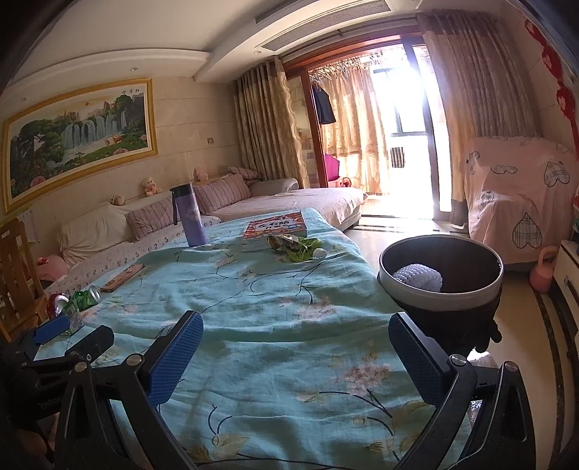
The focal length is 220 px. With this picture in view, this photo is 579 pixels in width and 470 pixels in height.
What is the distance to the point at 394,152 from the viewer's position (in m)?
3.108

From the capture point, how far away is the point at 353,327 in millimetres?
220

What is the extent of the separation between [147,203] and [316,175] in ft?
6.805

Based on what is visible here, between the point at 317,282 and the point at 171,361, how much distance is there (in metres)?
0.276

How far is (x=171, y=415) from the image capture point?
0.457ft

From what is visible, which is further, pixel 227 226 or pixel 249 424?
pixel 227 226

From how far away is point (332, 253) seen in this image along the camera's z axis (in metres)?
0.418

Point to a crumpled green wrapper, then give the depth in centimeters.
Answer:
(295,246), 45.6 centimeters

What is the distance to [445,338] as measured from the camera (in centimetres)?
20.2

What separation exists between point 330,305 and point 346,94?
13.236ft

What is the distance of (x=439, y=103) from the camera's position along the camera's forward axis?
4.795 ft

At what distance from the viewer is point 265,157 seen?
280.4 cm

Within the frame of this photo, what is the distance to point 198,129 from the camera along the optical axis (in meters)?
2.478

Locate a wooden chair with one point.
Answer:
(16, 275)

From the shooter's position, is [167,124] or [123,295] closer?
[123,295]

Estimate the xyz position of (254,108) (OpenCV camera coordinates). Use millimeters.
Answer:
(-526, -1875, 2542)

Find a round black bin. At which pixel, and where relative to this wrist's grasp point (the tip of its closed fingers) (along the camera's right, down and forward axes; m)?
[440,278], offset (0.207, 0.007, 0.137)

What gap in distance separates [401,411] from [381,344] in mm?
76

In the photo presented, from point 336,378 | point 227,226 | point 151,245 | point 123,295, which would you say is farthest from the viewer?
point 151,245

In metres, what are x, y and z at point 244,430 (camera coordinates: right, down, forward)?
(-0.040, 0.146, 0.130)
